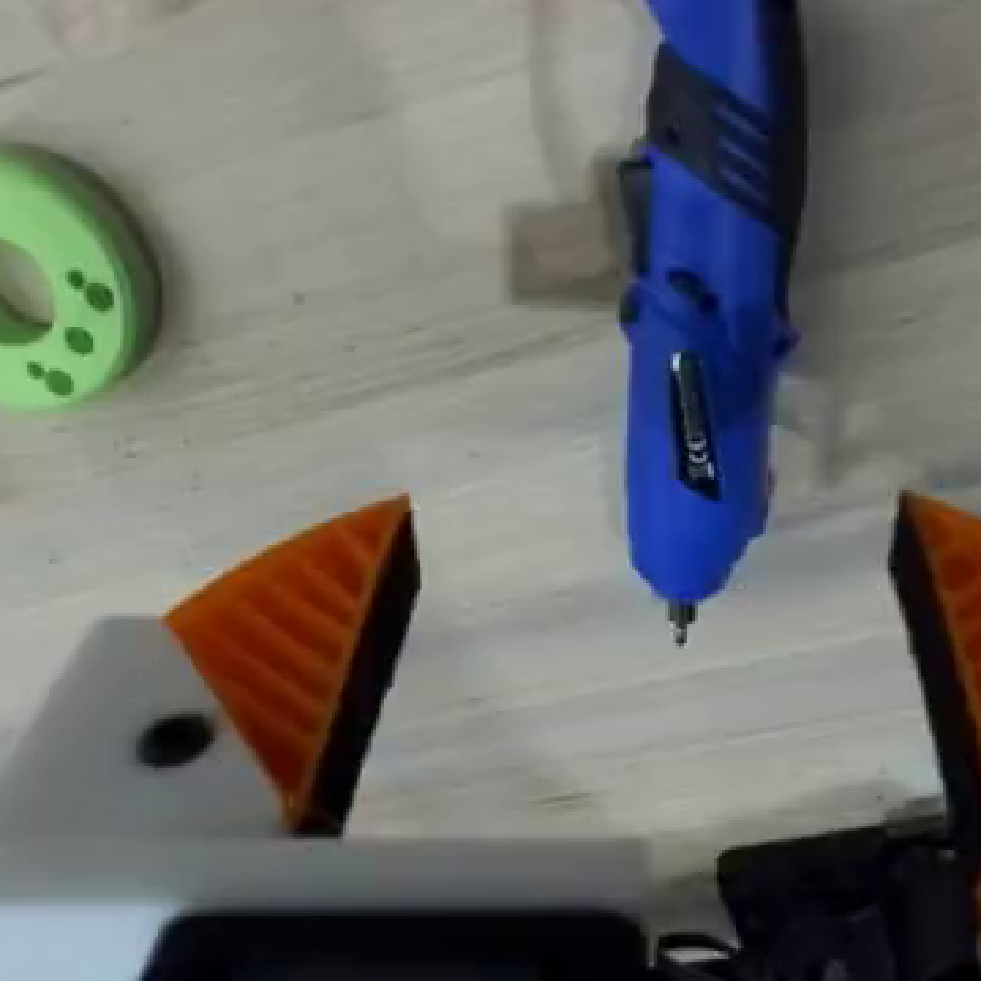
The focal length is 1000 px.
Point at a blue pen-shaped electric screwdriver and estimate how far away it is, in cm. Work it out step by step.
Location: (715, 164)
Edge pixels: (622, 322), (788, 322)
Size in pixels = 788 − 622 = 166 px
Real size ≈ 5.1 cm
Depth = focal length × real size ÷ size in pixels = 1000 × 5.1 ÷ 166 = 30.7 cm
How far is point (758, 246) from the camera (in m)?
0.291
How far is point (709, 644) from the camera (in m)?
0.399
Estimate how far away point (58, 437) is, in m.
0.382
